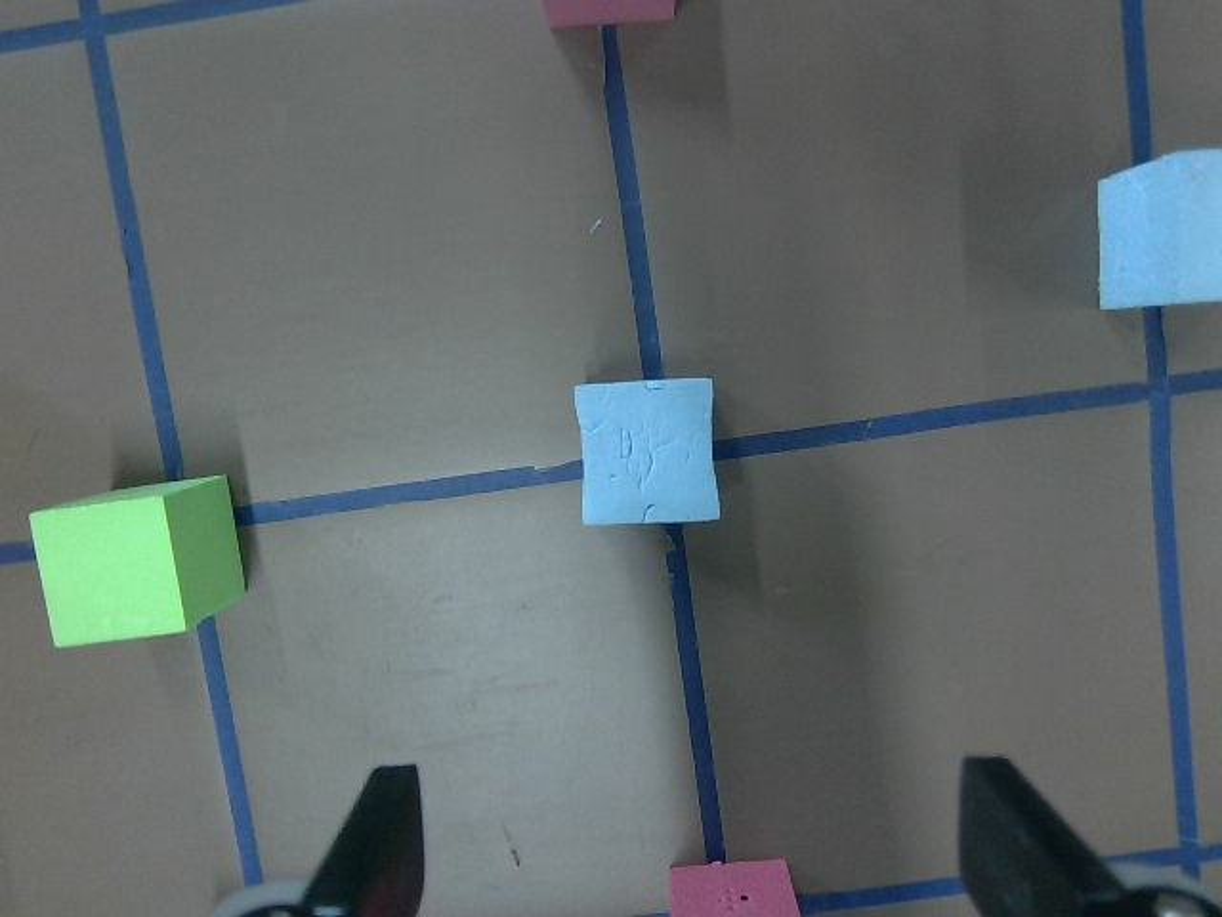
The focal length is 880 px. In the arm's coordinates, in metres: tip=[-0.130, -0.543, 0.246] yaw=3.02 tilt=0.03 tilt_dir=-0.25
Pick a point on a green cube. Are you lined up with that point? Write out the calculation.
Green cube: at (142, 562)
Spot straight below the gripper: (657, 519)
Gap right in the picture ≈ -0.230 m
Gap up in the picture ≈ -0.009 m
Picture right, in the arm's axes = (cos(yaw), sin(yaw)) = (cos(3.02), sin(3.02)) = (-0.993, 0.121)
Picture up, in the arm's axes = (-sin(yaw), cos(yaw)) = (-0.121, -0.993)
Move = gap right * picture right + gap up * picture up = -0.230 * (-0.993, 0.121) + (-0.009) * (-0.121, -0.993) = (0.229, -0.019) m
Goal = tip + move = (-0.130, -0.543) + (0.229, -0.019) = (0.099, -0.562) m
Length of the move = sqrt(0.229^2 + (-0.019)^2) = 0.230 m
Lined up (within 0.02 m)? 0.230 >= 0.02, so no
